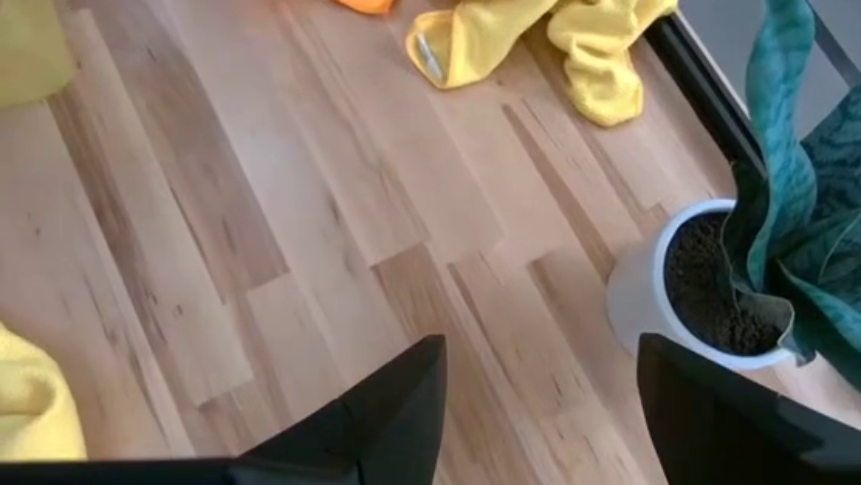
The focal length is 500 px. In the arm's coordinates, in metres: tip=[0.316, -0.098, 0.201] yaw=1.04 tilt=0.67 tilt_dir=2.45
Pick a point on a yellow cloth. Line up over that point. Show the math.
Yellow cloth: at (37, 428)
Going straight down, the gripper lands at: (474, 400)
Offset right in the picture: about -0.215 m
Offset up in the picture: about -0.019 m
Picture right, in the arm's axes = (cos(yaw), sin(yaw)) = (cos(1.04), sin(1.04)) = (0.506, 0.862)
Picture up, in the arm's axes = (-sin(yaw), cos(yaw)) = (-0.862, 0.506)
Move = offset right * picture right + offset up * picture up = -0.215 * (0.506, 0.862) + (-0.019) * (-0.862, 0.506) = (-0.092, -0.195) m
Goal = tip + move = (0.316, -0.098) + (-0.092, -0.195) = (0.224, -0.293) m
Distance to move = sqrt((-0.092)^2 + (-0.195)^2) = 0.216 m
Lined up already (within 0.02 m)? 0.216 >= 0.02, so no
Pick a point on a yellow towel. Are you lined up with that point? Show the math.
Yellow towel: at (462, 37)
Going straight down, the gripper lands at: (474, 400)
Offset right in the picture: about -0.016 m
Offset up in the picture: about 0.248 m
Picture right, in the arm's axes = (cos(yaw), sin(yaw)) = (cos(1.04), sin(1.04)) = (0.506, 0.862)
Picture up, in the arm's axes = (-sin(yaw), cos(yaw)) = (-0.862, 0.506)
Move = offset right * picture right + offset up * picture up = -0.016 * (0.506, 0.862) + 0.248 * (-0.862, 0.506) = (-0.222, 0.112) m
Goal = tip + move = (0.316, -0.098) + (-0.222, 0.112) = (0.094, 0.014) m
Distance to move = sqrt((-0.222)^2 + 0.112^2) = 0.249 m
Lined up (within 0.02 m)? 0.249 >= 0.02, so no
